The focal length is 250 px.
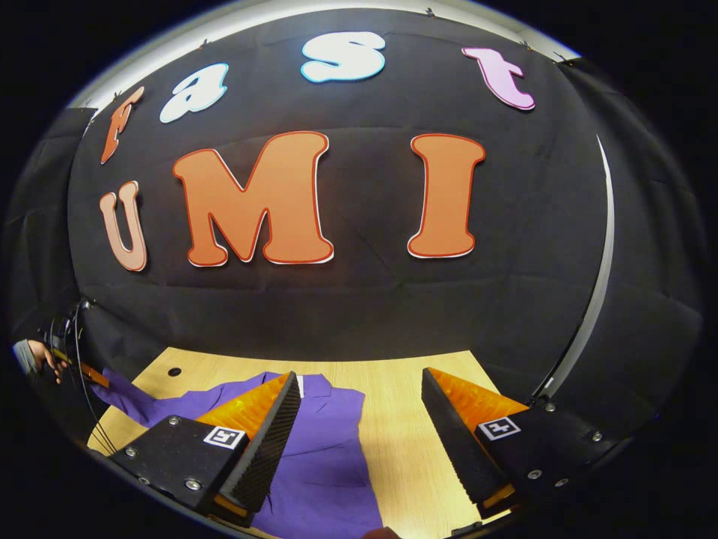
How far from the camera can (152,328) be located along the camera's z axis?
0.580m

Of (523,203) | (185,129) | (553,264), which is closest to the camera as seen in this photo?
(185,129)

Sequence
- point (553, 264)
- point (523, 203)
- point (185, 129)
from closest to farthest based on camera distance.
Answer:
point (185, 129)
point (523, 203)
point (553, 264)

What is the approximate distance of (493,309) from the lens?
0.597 m

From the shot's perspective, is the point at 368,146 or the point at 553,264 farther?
the point at 553,264

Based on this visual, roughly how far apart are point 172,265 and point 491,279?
0.818 meters

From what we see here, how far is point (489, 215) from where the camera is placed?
0.469 m

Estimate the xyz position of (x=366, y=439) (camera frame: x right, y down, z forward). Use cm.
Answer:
(1.9, 40.3, 38.7)

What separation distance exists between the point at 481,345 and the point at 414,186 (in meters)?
0.589

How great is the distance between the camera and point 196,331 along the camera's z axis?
0.593 metres

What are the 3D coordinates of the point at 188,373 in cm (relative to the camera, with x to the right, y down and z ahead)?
(-53.8, 37.0, 55.2)

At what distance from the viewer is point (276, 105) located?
0.344 meters

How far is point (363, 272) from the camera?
51.6cm

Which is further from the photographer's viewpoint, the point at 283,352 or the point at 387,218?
the point at 283,352

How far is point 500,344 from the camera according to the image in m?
0.647

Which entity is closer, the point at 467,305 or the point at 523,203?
the point at 523,203

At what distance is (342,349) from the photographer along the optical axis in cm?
65.2

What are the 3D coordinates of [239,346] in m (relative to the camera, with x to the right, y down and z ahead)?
(-0.363, 0.264, 0.635)

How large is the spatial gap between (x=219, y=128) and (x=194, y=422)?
0.541m

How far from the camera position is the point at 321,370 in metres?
0.643

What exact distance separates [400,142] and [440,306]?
0.441m

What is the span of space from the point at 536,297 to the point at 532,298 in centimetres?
1.5

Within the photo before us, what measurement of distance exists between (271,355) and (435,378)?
66.3cm
